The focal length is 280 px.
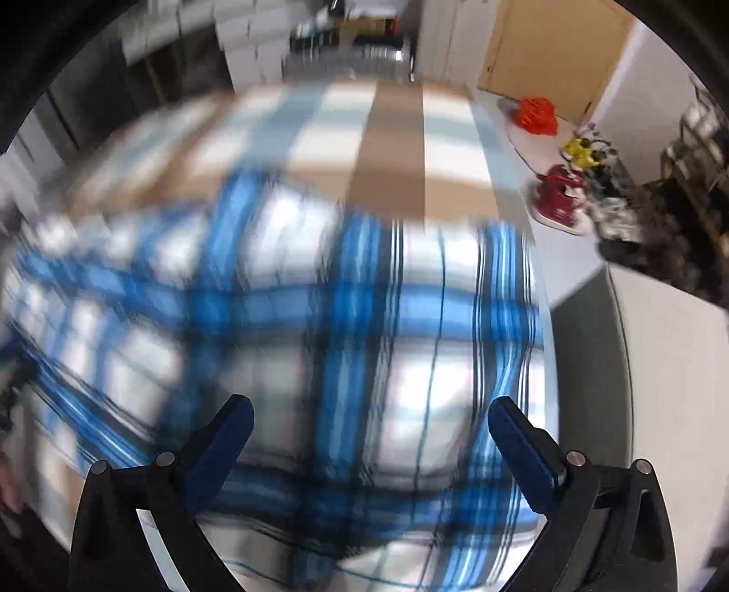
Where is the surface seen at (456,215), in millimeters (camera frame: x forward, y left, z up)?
(210, -67, 79)

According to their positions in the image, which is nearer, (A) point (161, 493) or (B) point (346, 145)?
(A) point (161, 493)

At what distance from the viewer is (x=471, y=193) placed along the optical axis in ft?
0.729

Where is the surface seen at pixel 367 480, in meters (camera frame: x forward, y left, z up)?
(0.138, 0.003, -0.093)

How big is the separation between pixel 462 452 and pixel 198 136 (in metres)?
0.426

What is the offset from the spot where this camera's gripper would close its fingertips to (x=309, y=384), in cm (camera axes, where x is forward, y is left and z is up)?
(2.5, 3.7, -0.4)

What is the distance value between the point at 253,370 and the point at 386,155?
213mm

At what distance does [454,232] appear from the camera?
7.60 inches

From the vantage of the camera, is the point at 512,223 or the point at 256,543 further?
the point at 512,223

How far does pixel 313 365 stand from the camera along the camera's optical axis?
158 millimetres

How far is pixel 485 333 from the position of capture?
0.548 ft

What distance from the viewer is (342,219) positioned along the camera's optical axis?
194mm

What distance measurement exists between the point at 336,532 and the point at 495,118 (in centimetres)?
148.8

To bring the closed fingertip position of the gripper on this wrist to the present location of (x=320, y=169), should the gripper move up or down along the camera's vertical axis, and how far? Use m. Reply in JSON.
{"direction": "up", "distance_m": 0.165}

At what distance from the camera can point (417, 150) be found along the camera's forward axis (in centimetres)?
23.9

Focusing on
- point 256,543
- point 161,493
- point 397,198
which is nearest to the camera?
point 161,493

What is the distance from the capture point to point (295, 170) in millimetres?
222

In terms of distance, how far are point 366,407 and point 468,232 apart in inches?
5.61

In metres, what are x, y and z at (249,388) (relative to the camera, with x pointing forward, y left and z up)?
(0.152, 0.073, -0.044)

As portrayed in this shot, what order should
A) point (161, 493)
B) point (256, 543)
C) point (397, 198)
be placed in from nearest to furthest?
point (161, 493)
point (256, 543)
point (397, 198)

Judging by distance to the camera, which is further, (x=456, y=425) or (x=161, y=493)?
(x=456, y=425)

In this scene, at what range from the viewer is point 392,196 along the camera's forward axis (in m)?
0.213

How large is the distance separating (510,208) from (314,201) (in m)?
0.172

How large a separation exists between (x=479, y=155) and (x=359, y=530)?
335 millimetres

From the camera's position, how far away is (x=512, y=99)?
1073mm

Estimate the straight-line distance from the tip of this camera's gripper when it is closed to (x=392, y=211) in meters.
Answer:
0.140

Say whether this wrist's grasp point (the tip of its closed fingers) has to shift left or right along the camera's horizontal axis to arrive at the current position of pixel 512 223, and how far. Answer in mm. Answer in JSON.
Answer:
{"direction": "right", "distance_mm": 121}
